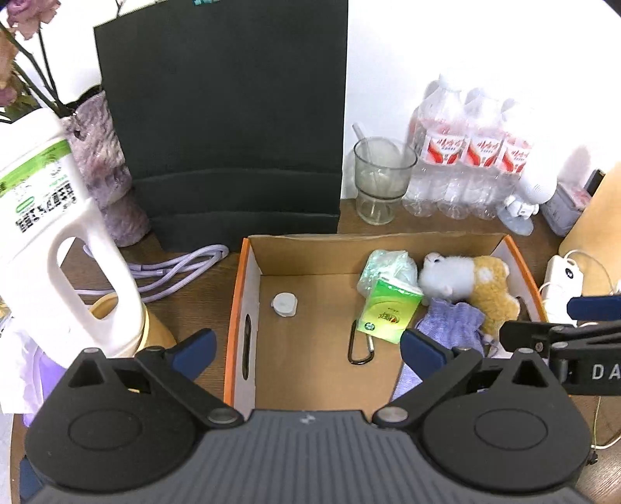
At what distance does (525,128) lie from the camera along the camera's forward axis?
0.971 ft

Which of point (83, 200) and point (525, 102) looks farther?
point (525, 102)

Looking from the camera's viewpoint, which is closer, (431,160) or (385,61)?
(385,61)

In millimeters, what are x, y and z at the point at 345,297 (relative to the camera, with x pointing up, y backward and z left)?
(-44, -339, -43)

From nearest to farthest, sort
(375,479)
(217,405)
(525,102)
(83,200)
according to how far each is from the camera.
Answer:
(375,479), (217,405), (83,200), (525,102)

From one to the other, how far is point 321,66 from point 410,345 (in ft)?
0.73

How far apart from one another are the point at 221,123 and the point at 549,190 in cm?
47.9

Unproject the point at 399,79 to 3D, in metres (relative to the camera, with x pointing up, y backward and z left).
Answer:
(0.230, -0.306, -0.115)

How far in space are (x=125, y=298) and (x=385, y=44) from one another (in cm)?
39.7

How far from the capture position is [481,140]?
31.2 centimetres

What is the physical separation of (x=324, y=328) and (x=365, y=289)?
6.3 centimetres

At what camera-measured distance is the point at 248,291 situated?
290 mm

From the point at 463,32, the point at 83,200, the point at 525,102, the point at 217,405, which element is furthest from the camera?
the point at 525,102

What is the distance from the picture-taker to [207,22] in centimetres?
17.6

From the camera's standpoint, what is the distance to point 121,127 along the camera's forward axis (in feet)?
0.80

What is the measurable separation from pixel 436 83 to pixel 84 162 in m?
0.46

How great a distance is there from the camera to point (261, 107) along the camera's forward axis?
24.1 centimetres

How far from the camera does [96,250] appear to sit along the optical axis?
0.658ft

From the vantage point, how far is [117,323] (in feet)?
0.71

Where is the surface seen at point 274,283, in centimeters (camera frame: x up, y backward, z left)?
(-3.0, -35.1, 4.3)

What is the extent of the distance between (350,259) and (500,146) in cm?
27.1

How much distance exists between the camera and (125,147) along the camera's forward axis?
0.26 m

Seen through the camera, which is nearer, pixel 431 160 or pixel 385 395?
pixel 385 395
